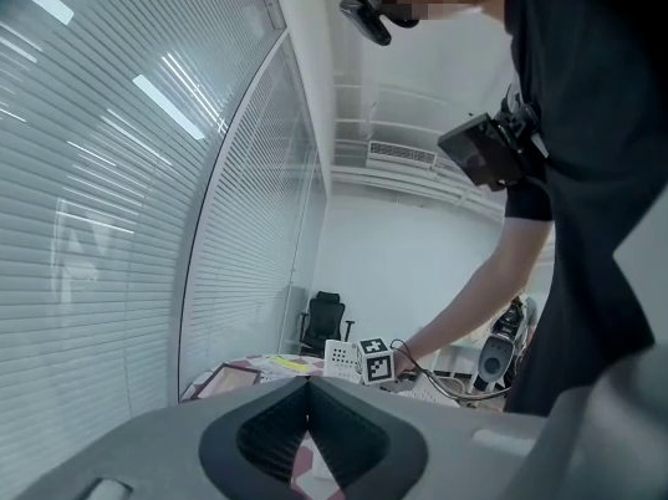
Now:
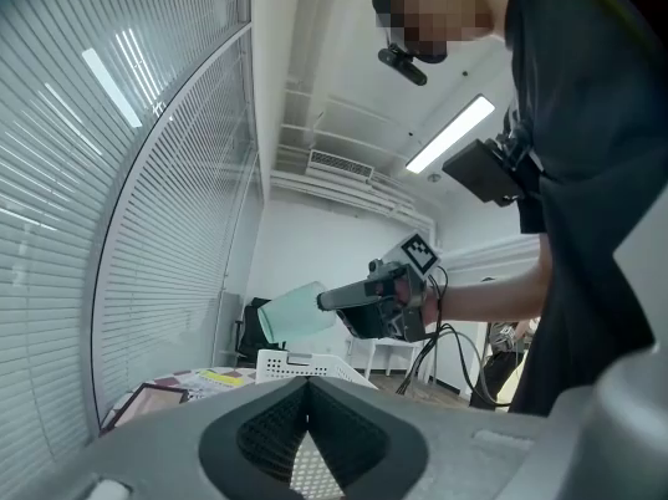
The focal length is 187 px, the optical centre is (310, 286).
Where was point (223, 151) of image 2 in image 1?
[284, 152]
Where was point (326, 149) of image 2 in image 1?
[385, 139]
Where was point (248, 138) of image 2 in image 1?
[306, 137]
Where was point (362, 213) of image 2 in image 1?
[428, 202]
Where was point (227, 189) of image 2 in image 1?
[292, 188]
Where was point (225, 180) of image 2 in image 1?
[290, 180]
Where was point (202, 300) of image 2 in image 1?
[272, 292]
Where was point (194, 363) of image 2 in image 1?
[264, 350]
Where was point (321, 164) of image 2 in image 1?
[381, 155]
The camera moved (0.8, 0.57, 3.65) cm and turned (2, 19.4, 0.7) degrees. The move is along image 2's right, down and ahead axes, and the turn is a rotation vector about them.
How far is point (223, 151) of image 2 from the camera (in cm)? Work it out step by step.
Match in image 1: (284, 152)
Lens distortion: too large to triangulate
Depth by eye ≈ 88.2 cm
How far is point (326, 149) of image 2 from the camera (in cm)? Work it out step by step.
Match in image 1: (385, 139)
Lens distortion: too large to triangulate
Depth by eye ≈ 257.1 cm
